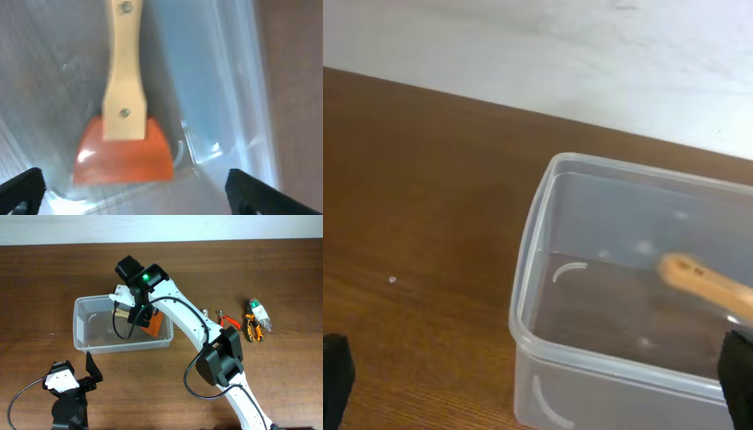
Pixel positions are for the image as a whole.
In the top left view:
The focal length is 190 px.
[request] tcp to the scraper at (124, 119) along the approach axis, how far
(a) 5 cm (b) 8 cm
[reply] (b) 8 cm
